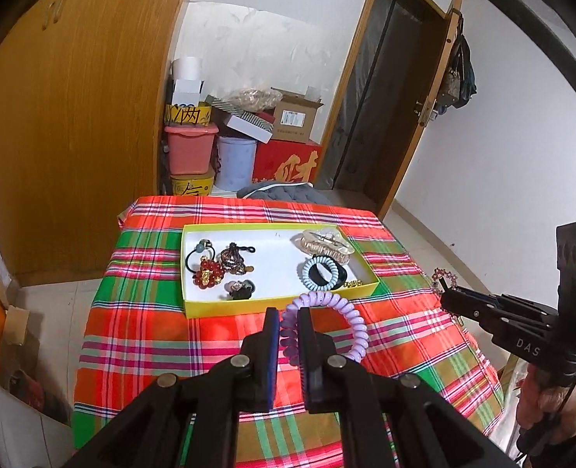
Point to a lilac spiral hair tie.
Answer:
(342,311)

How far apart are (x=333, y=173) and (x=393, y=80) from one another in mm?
1051

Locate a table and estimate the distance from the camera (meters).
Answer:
(144, 330), 0.221 meters

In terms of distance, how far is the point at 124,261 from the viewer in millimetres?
293

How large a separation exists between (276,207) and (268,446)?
443 millimetres

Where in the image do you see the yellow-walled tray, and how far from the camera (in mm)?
(230, 309), 265 mm

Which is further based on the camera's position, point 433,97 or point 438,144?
point 438,144

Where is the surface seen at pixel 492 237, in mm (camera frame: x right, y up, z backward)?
(1502, 8, -1283)

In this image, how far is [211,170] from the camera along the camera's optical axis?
1033 millimetres

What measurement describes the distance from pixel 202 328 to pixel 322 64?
144.0cm

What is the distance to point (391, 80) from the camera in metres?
1.606

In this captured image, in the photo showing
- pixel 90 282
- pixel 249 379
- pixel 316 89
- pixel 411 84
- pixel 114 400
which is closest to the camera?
pixel 249 379

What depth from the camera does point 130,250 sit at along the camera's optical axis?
313 millimetres

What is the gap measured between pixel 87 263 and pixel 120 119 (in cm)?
56.8

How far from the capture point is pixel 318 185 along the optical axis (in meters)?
2.029

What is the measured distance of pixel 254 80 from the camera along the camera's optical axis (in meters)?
1.066

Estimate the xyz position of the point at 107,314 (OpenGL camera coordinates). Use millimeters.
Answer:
(-221, -93, -218)

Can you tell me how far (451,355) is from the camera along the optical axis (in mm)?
285

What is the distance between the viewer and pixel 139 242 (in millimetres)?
334

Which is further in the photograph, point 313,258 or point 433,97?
point 433,97
